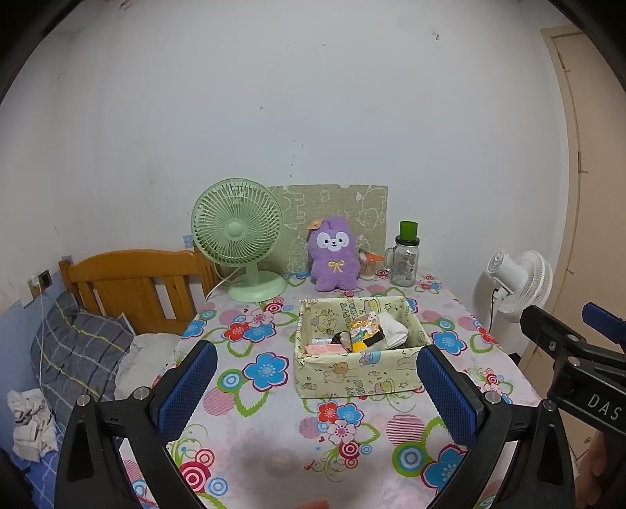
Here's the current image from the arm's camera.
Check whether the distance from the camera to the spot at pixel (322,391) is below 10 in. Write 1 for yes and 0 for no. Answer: 0
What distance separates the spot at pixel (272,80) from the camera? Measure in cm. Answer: Looks like 55.9 cm.
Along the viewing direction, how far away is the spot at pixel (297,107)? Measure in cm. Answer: It's about 60.4 cm away.
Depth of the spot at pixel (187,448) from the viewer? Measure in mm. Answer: About 242 mm.
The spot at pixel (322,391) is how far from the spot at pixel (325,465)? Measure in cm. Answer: 11.7 cm
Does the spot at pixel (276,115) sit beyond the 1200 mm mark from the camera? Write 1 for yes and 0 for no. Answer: 0
